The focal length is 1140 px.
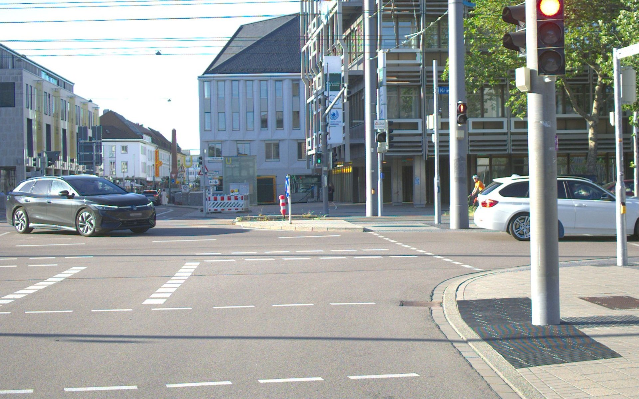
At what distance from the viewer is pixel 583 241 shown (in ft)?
83.1

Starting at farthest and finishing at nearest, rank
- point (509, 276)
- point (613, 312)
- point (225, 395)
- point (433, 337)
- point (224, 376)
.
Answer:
point (509, 276)
point (613, 312)
point (433, 337)
point (224, 376)
point (225, 395)

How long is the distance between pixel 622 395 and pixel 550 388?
1.98 feet

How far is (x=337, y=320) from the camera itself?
12084 millimetres

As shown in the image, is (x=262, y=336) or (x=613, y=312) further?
(x=613, y=312)

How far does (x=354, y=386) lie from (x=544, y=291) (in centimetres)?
695

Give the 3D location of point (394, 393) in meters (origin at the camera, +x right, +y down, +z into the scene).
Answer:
(0.55, 1.40, 8.13)

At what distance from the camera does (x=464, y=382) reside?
8490 millimetres

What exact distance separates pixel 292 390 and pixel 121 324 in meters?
4.09

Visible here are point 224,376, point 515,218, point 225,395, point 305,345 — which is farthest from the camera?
point 515,218

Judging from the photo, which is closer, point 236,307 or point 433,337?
point 433,337

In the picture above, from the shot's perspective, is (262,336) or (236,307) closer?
(262,336)

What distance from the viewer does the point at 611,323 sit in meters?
11.6

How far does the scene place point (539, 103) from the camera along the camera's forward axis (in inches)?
2881

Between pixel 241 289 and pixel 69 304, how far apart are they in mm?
2614

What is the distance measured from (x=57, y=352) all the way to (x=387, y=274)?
857 centimetres

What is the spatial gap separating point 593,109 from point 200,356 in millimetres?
55375

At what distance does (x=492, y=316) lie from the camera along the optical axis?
12.6 meters

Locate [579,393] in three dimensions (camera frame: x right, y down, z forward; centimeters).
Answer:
(184, 138, 801)

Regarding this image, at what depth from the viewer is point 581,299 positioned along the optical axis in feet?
45.5

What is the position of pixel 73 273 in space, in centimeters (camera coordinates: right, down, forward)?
(-388, 123, 1812)

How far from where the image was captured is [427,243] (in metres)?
24.6

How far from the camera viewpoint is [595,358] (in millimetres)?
9242
